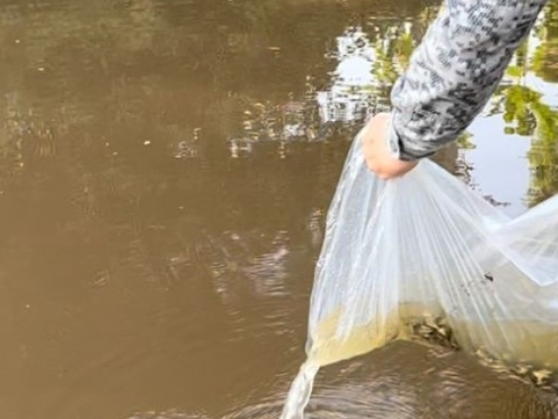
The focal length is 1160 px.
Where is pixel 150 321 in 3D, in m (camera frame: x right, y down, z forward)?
(-0.29, 0.25, 2.66)

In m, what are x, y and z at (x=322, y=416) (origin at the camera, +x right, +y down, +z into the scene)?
(0.09, 0.41, 2.33)

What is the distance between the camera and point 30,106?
12.3 ft

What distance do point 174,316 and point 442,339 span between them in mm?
760

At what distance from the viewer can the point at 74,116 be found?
3.65 meters

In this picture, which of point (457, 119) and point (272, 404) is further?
point (272, 404)

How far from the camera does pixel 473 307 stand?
2061 millimetres

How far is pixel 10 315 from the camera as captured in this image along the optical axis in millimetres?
2696

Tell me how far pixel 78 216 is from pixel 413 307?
1281mm

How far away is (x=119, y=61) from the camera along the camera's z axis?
13.4 feet

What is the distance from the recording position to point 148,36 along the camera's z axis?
4315mm

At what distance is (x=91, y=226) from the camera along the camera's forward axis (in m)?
3.03

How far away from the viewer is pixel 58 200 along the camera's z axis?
124 inches

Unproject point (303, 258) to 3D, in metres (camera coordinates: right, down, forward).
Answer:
(0.06, 0.12, 2.88)

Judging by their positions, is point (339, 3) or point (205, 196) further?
point (339, 3)

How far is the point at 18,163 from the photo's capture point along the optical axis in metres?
3.37

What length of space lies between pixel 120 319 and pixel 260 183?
72 centimetres

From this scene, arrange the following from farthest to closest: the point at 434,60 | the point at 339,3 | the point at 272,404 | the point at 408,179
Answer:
the point at 339,3, the point at 272,404, the point at 408,179, the point at 434,60

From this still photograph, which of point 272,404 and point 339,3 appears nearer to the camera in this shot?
point 272,404

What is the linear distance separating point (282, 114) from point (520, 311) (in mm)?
1711

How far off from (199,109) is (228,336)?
1.24m

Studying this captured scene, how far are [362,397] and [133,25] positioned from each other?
2439 mm

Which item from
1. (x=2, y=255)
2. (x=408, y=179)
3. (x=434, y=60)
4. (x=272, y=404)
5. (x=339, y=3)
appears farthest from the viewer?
(x=339, y=3)
